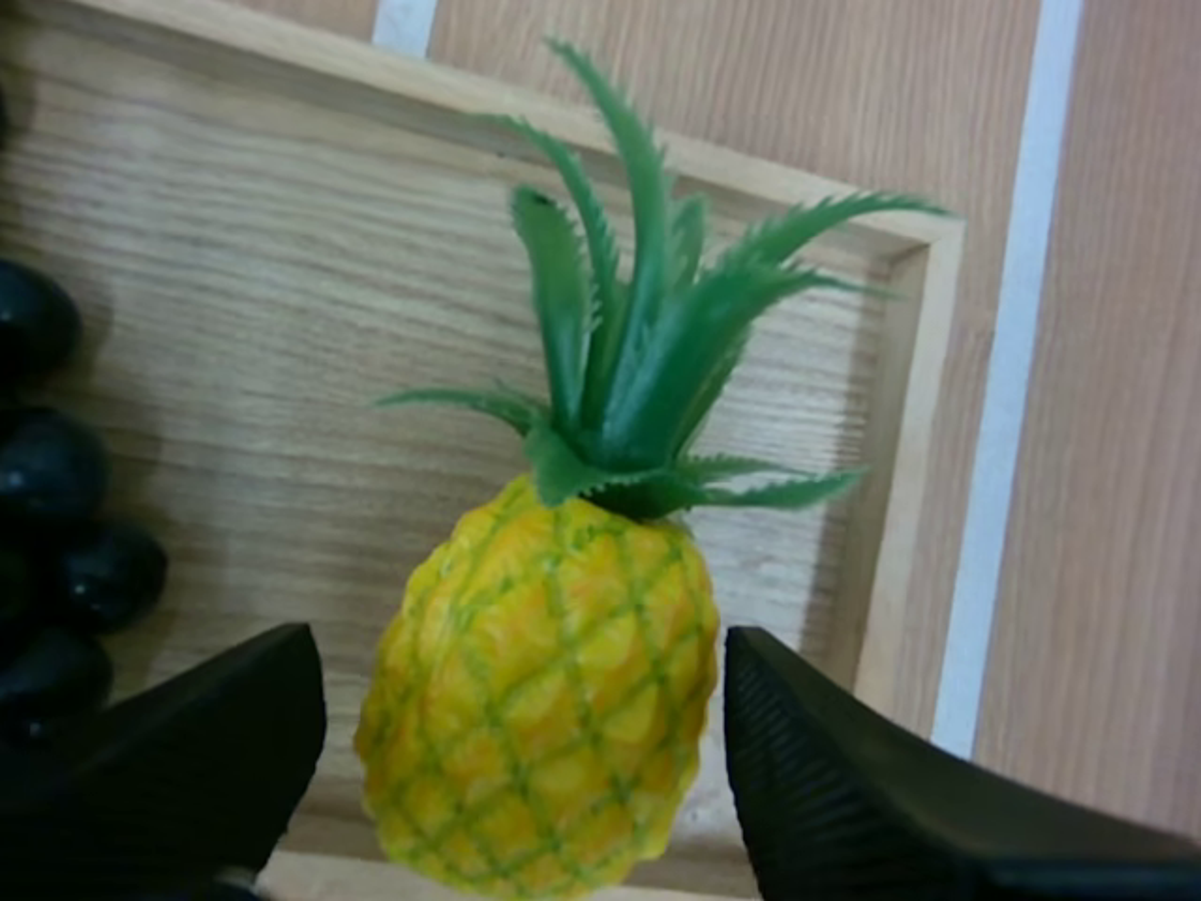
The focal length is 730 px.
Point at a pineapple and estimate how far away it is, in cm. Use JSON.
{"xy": [532, 727], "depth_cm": 10.2}
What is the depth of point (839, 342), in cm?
17.1
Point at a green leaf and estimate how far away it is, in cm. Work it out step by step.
Position in the image: (545, 226)
Opposite edges: (538, 193), (581, 400)
Size in the image = sqrt((581 - 538)^2 + (400 - 193)^2) = 211 px
Physical size: about 3.2 cm
Depth = focal length * physical size / size in the image = 730 * 3.2 / 211 = 11.1 cm
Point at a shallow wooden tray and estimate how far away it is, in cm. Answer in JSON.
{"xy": [265, 198], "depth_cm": 14.9}
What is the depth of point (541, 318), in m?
0.115
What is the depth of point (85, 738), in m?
0.074
